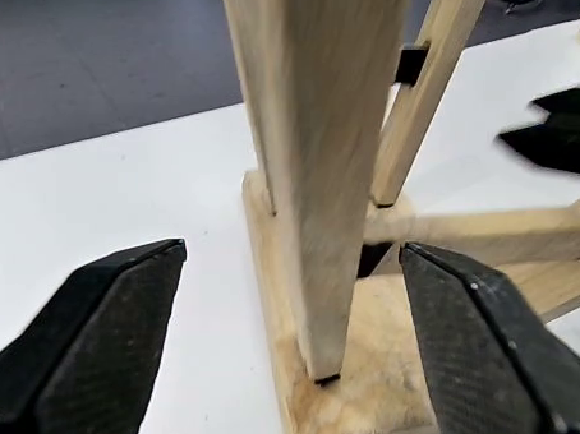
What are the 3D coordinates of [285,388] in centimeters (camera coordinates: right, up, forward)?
(-0.2, -9.4, 20.7)

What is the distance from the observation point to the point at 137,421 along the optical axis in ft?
0.245

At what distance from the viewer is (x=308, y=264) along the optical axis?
95 millimetres

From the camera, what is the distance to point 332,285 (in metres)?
0.103

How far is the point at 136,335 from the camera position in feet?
0.244

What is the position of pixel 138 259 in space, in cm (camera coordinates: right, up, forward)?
(-3.1, -0.9, 8.0)

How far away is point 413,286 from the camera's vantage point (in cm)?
8.6

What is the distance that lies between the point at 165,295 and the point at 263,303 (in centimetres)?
17.4

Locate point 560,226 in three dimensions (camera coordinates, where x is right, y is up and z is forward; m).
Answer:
(0.089, -0.003, 0.125)

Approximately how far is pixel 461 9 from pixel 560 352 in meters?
0.218

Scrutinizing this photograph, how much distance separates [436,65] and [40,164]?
375 mm

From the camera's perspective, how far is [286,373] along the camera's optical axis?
21.2 cm

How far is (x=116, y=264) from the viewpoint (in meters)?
0.074

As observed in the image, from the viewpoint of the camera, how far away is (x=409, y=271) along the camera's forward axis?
8.6 cm

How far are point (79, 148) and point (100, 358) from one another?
417mm

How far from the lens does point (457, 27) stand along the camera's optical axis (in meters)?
0.225

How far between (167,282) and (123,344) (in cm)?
2.3
